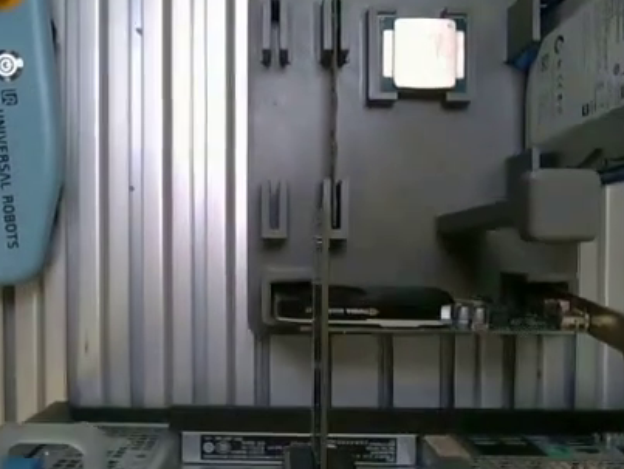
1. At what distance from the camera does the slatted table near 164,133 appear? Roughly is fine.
Roughly 38 cm
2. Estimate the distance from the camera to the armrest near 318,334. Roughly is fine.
Not in frame
